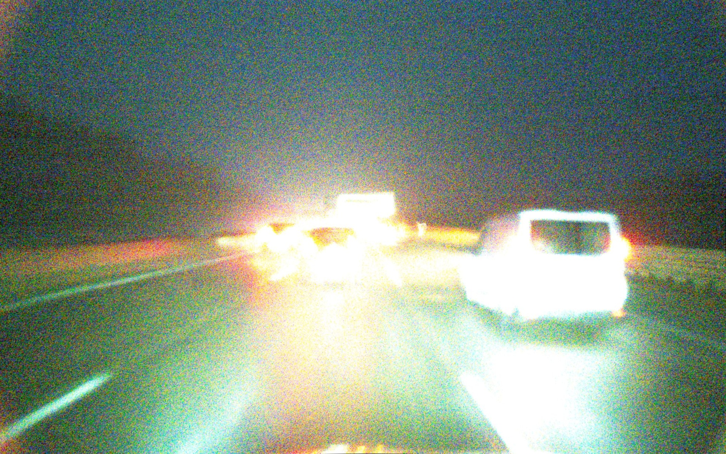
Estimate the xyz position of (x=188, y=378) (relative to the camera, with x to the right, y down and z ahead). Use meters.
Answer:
(-1.85, 1.52, 6.26)

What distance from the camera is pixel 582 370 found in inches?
289

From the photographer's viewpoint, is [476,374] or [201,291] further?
[201,291]

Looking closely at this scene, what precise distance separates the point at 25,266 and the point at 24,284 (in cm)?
58

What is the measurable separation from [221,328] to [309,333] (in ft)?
4.51

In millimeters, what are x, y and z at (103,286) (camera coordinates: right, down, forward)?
(-6609, 1489, 15178)

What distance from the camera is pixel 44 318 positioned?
33.1 feet

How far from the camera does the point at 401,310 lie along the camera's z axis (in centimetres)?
1156

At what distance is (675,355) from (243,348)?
17.9 ft

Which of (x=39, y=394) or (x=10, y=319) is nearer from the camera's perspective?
(x=39, y=394)

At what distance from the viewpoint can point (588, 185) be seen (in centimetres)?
765

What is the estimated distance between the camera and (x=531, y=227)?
8.29m

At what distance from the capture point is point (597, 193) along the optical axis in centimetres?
770

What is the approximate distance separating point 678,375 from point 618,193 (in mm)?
2190

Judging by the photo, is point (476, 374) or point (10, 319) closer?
point (476, 374)

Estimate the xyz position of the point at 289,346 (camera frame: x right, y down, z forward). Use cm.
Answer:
(-103, 152, 791)

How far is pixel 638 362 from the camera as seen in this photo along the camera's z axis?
7.33m

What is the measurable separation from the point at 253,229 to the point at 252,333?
18.3 m

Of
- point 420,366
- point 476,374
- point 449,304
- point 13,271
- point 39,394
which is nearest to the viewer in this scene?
point 39,394

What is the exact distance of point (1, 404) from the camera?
5336 mm

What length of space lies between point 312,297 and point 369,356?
260 inches

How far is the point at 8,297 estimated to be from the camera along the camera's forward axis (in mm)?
13188

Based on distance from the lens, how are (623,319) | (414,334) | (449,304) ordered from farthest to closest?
(449,304)
(414,334)
(623,319)
